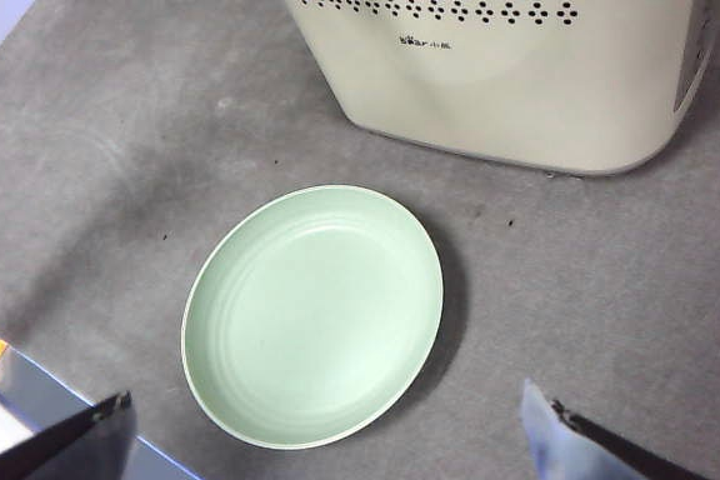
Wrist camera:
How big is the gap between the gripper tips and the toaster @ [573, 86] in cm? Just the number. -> 25.4
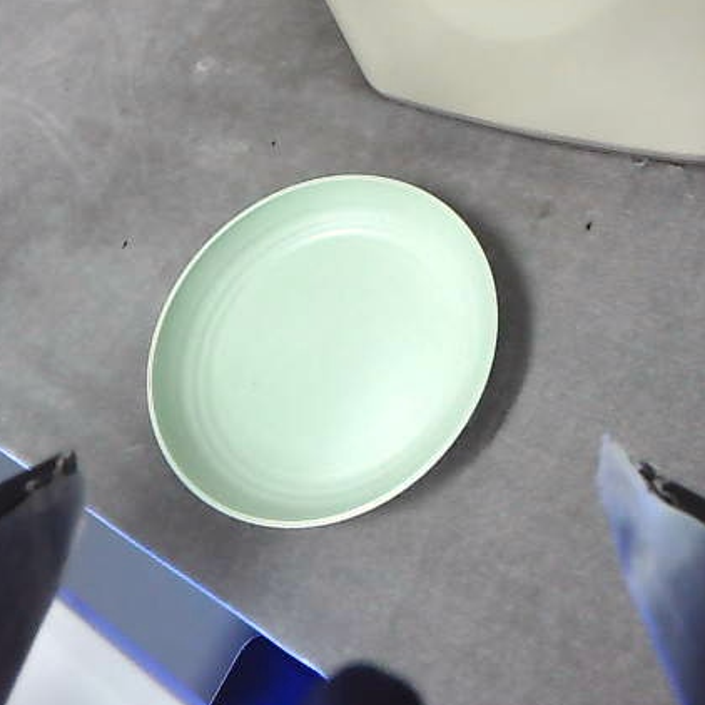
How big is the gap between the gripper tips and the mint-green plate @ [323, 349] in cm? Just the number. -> 27.4
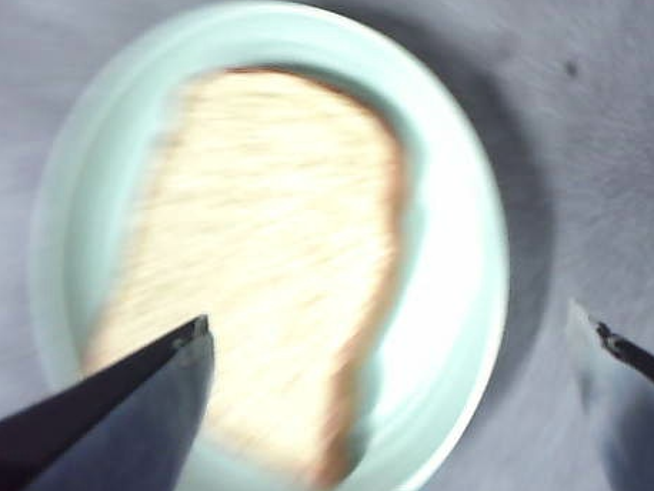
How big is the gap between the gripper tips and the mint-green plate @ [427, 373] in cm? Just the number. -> 9.6
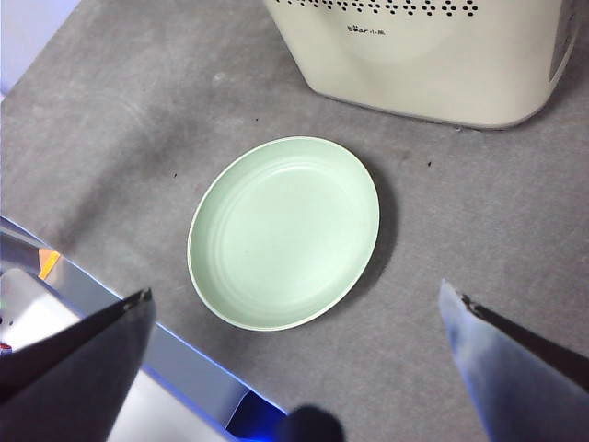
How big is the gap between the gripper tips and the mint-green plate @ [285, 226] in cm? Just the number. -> 27.8
